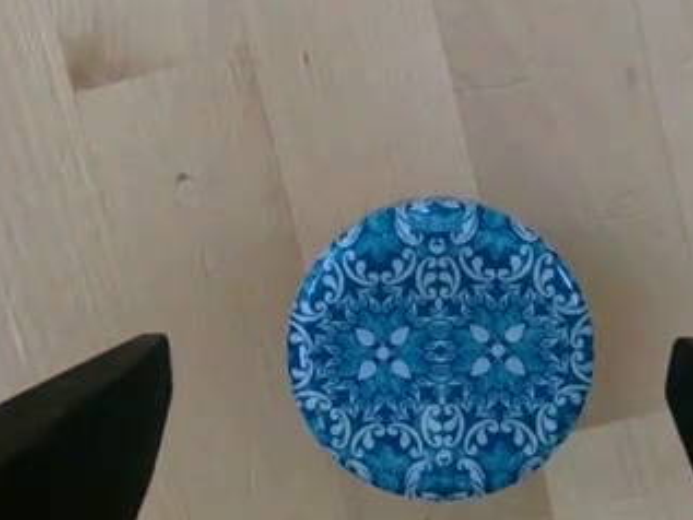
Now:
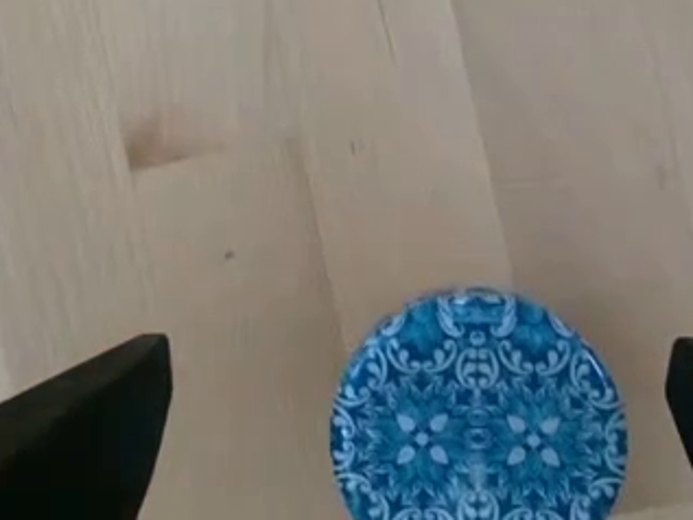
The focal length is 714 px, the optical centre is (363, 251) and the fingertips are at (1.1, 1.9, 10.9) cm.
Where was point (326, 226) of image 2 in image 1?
[281, 140]
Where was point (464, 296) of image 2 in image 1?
[422, 202]
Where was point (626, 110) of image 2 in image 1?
[592, 7]
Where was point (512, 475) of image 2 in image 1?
[477, 386]
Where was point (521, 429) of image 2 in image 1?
[485, 338]
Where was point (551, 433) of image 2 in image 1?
[516, 341]
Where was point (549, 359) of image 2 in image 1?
[512, 264]
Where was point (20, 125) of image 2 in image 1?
out of view
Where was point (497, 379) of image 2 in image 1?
[458, 288]
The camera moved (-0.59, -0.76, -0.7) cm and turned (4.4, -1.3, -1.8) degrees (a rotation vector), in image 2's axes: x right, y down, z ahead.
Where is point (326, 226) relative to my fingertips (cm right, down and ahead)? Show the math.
Same point in image 1: (281, 140)
Lens distortion: small
Without the rotation = (281, 140) rotated by (-4.4, 1.3, 1.8) degrees = (301, 194)
Disparity in y = 194 - 226 = -32 px
Pixels from centre = 194 - 251 = -57 px
Depth = (focal length * move down - pixels from centre * move ahead) / disparity = (714 * (-0.76) - (-57) * (-0.7)) / (-32) = (-542.64 - 39.9) / (-32) = -582.54 / (-32) = 18.2 cm
Right of the camera = (x - centre x) * depth / focal length = (326 - 363) * 18.2 / 714 = -0.9 cm
Down from the camera = (y - centre y) * depth / focal length = (226 - 251) * 18.2 / 714 = -0.6 cm
Offset = (right, down, depth) - fingertips = (-0.9, -0.6, 18.2) - (1.1, 1.9, 10.9) = (-2.0, -2.5, 7.3) cm
Between the fingers? no
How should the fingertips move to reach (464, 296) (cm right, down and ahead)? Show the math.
Same point in image 1: (422, 202)
Lens distortion: small
Without the rotation = (422, 202) rotated by (-4.4, 1.3, 1.8) degrees = (439, 259)
Disparity in y = 259 - 296 = -37 px
Pixels from centre = 259 - 251 = 8 px
Depth = (focal length * move down - pixels from centre * move ahead) / disparity = (714 * (-0.76) - 8 * (-0.7)) / (-37) = (-542.64 - (-5.6)) / (-37) = -537.04 / (-37) = 14.5 cm
Right of the camera = (x - centre x) * depth / focal length = (464 - 363) * 14.5 / 714 = 2.1 cm
Down from the camera = (y - centre y) * depth / focal length = (296 - 251) * 14.5 / 714 = 0.9 cm
Offset = (right, down, depth) - fingertips = (2.1, 0.9, 14.5) - (1.1, 1.9, 10.9) = (1.0, -1.0, 3.6) cm
Between the fingers? no
